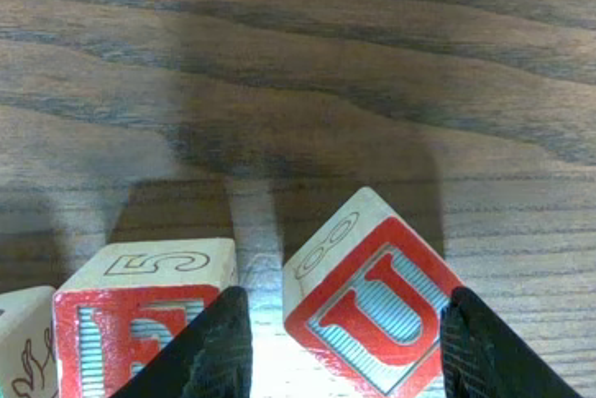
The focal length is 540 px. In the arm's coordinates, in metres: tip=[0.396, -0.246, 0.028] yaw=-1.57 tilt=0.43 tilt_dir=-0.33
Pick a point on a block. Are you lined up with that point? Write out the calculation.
Block: at (368, 280)
Spot straight below the gripper: (334, 311)
Error right in the image: about 0.006 m
Error up in the image: about 0.005 m
Image right, in the arm's axes = (cos(yaw), sin(yaw)) = (cos(-1.57), sin(-1.57)) = (0.001, -1.000)
Image up, in the arm's axes = (-sin(yaw), cos(yaw)) = (1.000, 0.001)
Move = error right * image right + error up * image up = 0.006 * (0.001, -1.000) + 0.005 * (1.000, 0.001) = (0.005, -0.006) m
Goal = tip + move = (0.396, -0.246) + (0.005, -0.006) = (0.401, -0.252) m
Length of the move = sqrt(0.005^2 + (-0.006)^2) = 0.008 m
Lined up (within 0.02 m)? 0.008 < 0.02, so yes
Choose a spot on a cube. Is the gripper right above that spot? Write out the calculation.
Cube: at (146, 285)
Spot straight below the gripper: (334, 311)
Error right in the image: about -0.034 m
Error up in the image: about 0.005 m
Image right, in the arm's axes = (cos(yaw), sin(yaw)) = (cos(-1.57), sin(-1.57)) = (0.001, -1.000)
Image up, in the arm's axes = (-sin(yaw), cos(yaw)) = (1.000, 0.001)
Move = error right * image right + error up * image up = -0.034 * (0.001, -1.000) + 0.005 * (1.000, 0.001) = (0.005, 0.034) m
Goal = tip + move = (0.396, -0.246) + (0.005, 0.034) = (0.401, -0.212) m
Length of the move = sqrt(0.005^2 + 0.034^2) = 0.034 m
Lined up (within 0.02 m)? 0.034 >= 0.02, so no
